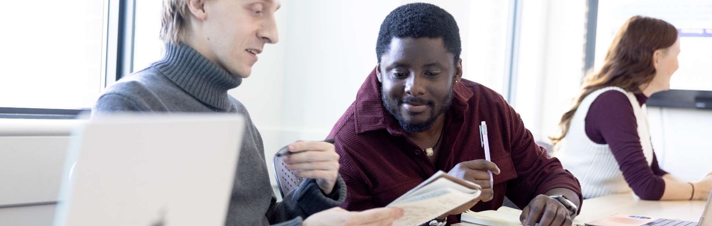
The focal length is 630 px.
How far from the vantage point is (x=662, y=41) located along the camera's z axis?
2435mm

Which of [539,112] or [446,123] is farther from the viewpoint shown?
[539,112]

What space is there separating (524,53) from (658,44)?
140 centimetres

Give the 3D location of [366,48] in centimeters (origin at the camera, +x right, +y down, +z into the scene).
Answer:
(4, -25, 247)

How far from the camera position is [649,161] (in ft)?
7.77

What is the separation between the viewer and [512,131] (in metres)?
1.73

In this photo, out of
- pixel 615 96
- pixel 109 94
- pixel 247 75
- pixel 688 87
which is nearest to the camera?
pixel 109 94

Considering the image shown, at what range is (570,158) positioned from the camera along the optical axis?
2418mm

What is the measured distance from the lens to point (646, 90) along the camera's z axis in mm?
2451

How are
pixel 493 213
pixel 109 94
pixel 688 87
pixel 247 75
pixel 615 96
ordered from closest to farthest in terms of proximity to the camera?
pixel 109 94, pixel 247 75, pixel 493 213, pixel 615 96, pixel 688 87

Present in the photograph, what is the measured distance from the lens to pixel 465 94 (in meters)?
1.65

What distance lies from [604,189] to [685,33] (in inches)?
61.7

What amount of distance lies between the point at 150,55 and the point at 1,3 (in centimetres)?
42

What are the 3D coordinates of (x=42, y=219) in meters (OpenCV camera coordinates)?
(-0.72, 0.24, 1.44)

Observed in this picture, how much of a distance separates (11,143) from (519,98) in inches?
121

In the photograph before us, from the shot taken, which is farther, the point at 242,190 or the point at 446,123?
the point at 446,123

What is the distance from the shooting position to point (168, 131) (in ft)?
1.75

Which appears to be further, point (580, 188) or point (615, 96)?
point (615, 96)

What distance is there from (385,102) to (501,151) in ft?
1.21

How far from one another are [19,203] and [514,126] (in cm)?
124

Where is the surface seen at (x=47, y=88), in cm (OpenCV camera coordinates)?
(-88, -7, 179)

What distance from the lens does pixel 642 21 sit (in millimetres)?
2461

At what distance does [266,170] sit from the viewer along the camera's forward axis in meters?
1.24
